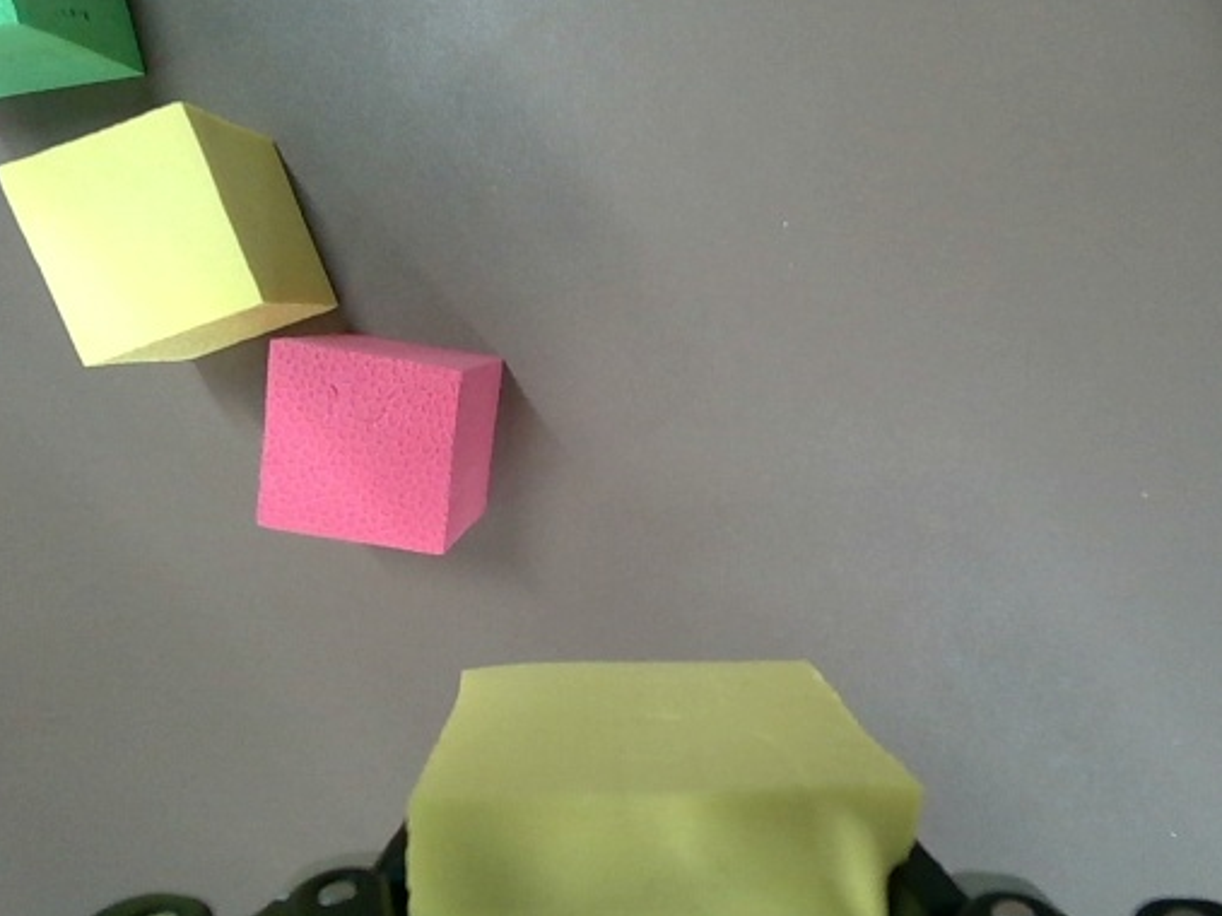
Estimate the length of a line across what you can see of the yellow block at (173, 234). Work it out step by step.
Real span ≈ 8.2 cm
Opposite edges: (47, 281), (293, 191)
Apparent span = √((293 − 47)² + (281 − 191)²) = 262 px
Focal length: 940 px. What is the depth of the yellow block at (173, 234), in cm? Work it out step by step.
Depth = focal length × real span ÷ apparent span = 940 × 8.2 ÷ 262 = 29.4 cm
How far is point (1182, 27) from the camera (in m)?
0.332
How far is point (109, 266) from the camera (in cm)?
27.9
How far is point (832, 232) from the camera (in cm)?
34.2
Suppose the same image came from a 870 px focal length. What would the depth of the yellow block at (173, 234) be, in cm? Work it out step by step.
Depth = focal length × real span ÷ apparent span = 870 × 8.2 ÷ 262 = 27.2 cm
